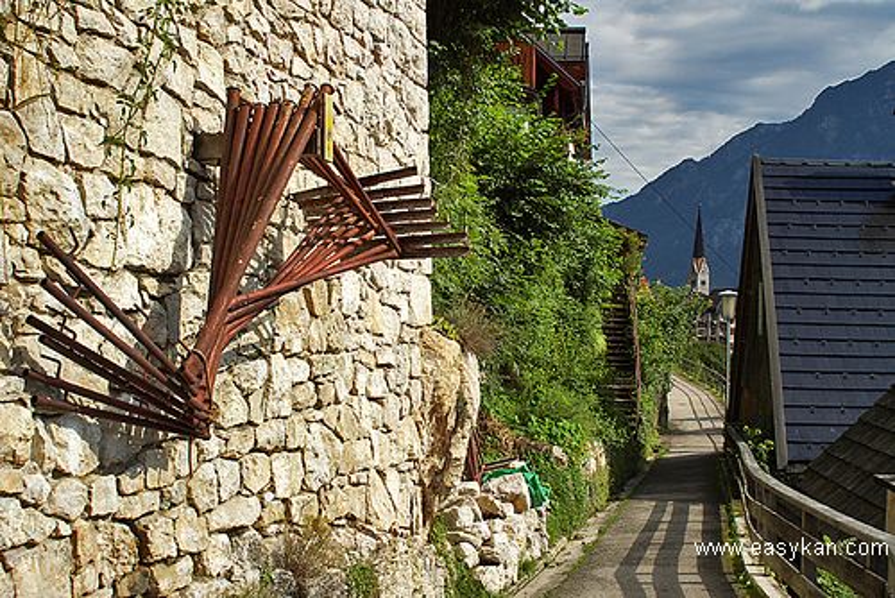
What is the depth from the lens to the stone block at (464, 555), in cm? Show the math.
Edges: (460, 542), (475, 566)
Real size across the line of sight ≈ 19.6 cm
Size in the image = √((475 - 460)² + (566 - 542)²) = 28 px
Focal length ≈ 1140 px
Distance = focal length · real size / size in the image = 1140 · 19.6 / 28 = 798.0 cm
